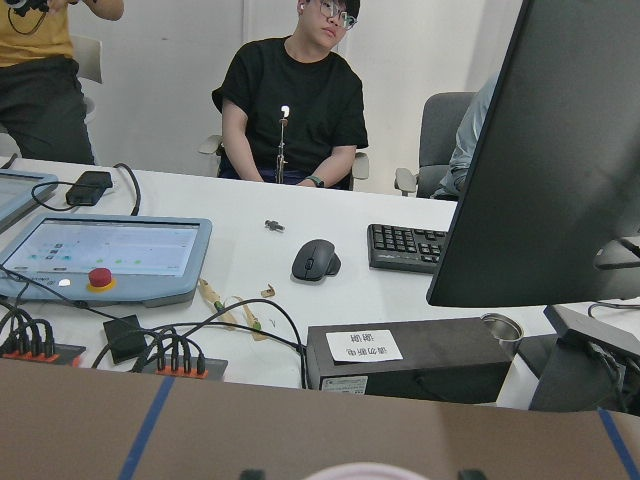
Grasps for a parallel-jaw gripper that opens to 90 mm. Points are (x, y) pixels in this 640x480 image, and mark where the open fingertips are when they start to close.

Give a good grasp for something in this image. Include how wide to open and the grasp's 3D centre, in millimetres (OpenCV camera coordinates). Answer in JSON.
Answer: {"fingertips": [[78, 286], [124, 283]], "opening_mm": 58, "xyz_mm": [-302, 64, 635]}

